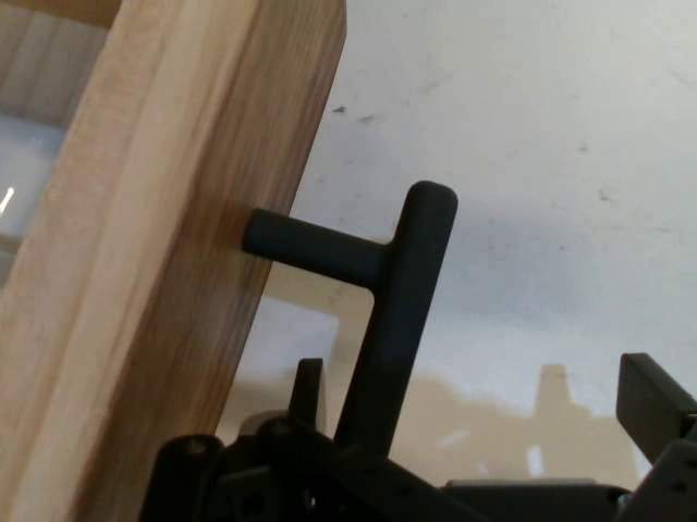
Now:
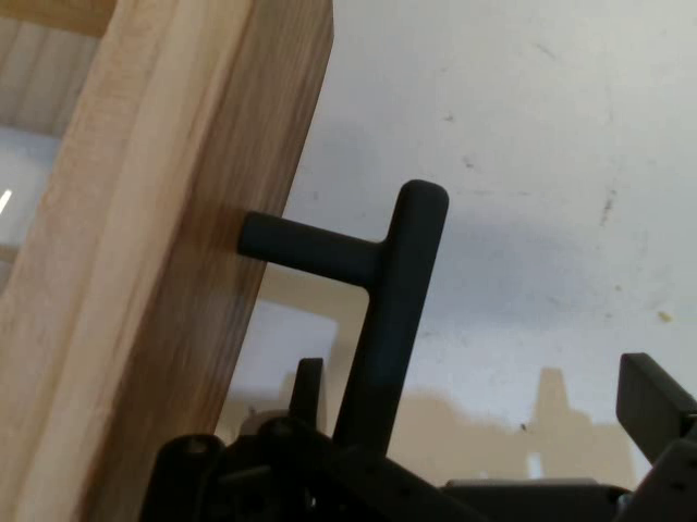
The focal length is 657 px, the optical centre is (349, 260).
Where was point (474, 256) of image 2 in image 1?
[610, 289]
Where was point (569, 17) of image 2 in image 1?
out of view
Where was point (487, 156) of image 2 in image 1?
[622, 184]
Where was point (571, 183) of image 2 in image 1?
out of view
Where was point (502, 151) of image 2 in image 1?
[638, 180]
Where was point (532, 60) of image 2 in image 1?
[667, 85]
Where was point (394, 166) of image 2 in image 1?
[525, 193]
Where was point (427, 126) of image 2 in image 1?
[559, 151]
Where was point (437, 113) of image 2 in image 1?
[569, 138]
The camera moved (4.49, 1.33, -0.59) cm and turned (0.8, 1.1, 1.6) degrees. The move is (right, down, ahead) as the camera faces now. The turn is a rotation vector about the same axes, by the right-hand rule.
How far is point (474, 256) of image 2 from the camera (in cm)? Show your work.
Same point in image 1: (610, 289)
Lens distortion: small
Without the rotation = (610, 289) rotated by (-0.8, -1.1, -1.6) degrees = (596, 291)
Shift in x = 596 − 474 = 122 px
Pixels from centre = 596 − 349 = 247 px
Depth = (focal length × move right − pixels from centre × move ahead) ÷ shift = (657 × 4.49 − 247 × (-0.59)) ÷ 122 = (2949.93 − (-145.73)) ÷ 122 = 3095.66 ÷ 122 = 25.4 cm
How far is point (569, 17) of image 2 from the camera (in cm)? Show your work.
Same point in image 1: out of view, so can't triangulate
Depth ≈ 28.0 cm
